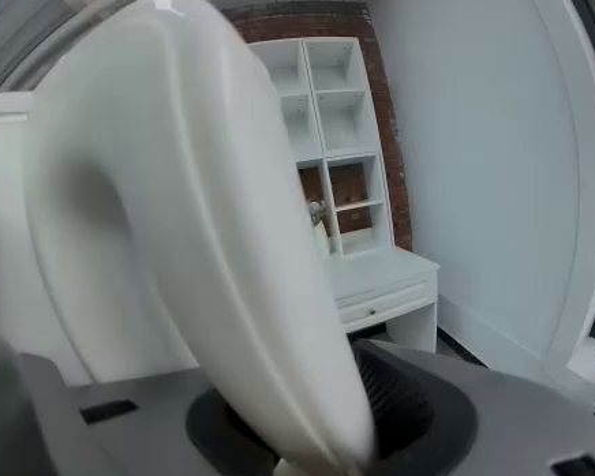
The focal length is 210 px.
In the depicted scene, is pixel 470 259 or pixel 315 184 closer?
pixel 470 259

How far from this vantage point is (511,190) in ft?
1.85

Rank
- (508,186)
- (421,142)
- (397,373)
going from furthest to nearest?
(421,142)
(508,186)
(397,373)

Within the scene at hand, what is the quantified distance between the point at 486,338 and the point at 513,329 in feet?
0.73

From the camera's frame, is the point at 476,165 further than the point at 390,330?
No

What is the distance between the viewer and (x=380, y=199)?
41.15 inches

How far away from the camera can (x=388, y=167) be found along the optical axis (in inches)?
51.55

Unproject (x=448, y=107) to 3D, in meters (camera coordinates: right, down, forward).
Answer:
(0.727, -0.679, 0.772)

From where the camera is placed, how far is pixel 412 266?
2.557ft

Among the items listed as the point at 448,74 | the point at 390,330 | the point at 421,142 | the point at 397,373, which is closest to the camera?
the point at 397,373

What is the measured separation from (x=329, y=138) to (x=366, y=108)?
300mm

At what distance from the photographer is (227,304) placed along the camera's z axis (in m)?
0.05

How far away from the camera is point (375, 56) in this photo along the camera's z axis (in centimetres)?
115.1

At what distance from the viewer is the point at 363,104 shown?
0.98 metres

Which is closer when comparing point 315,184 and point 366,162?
point 366,162

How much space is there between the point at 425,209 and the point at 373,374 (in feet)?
4.52

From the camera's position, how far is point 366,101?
95.1 centimetres

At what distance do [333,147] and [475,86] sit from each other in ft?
2.74

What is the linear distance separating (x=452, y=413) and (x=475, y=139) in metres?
1.10

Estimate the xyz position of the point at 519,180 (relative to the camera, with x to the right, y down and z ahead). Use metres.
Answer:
(0.845, -0.241, 0.515)

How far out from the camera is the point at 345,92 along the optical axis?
0.92 meters

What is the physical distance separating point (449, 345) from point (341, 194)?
1.32 metres

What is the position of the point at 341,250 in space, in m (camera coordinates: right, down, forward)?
(0.231, 0.064, 1.062)
